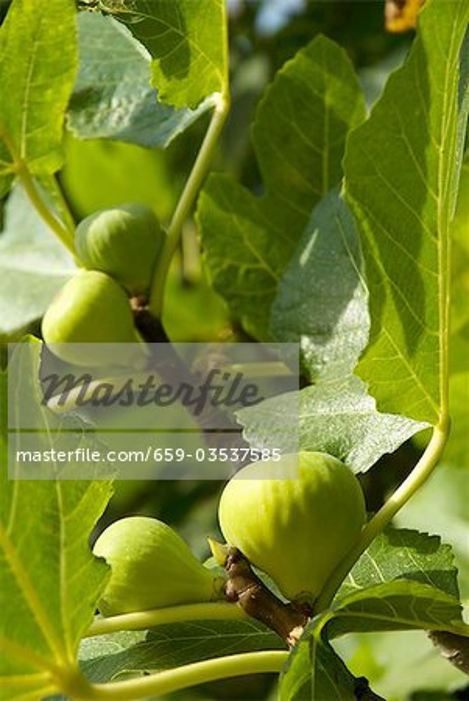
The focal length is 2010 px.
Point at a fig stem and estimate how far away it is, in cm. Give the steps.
Pixel: (187, 201)
Opposite edges: (150, 309), (226, 92)
Size in the image = sqrt((226 - 150)^2 + (309 - 92)^2) = 230 px
Physical size: about 8.2 cm
Distance from the camera = focal length * physical size / size in the image = 2010 * 8.2 / 230 = 71.7 cm
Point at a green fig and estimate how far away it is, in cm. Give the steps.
Pixel: (293, 519)
Opposite edges: (222, 494), (356, 541)
Size in the image = sqrt((356 - 222)^2 + (541 - 494)^2) = 142 px
Physical size: about 4.2 cm
Distance from the camera = focal length * physical size / size in the image = 2010 * 4.2 / 142 = 59.5 cm
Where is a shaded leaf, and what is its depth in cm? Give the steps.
Pixel: (172, 647)
Opposite edges: (80, 659), (278, 636)
Size in the image = sqrt((278 - 80)^2 + (659 - 636)^2) = 199 px
Physical size: about 6.1 cm
Distance from the camera = focal length * physical size / size in the image = 2010 * 6.1 / 199 = 61.6 cm
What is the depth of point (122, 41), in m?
0.779
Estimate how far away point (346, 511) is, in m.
0.592
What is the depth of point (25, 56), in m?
0.672
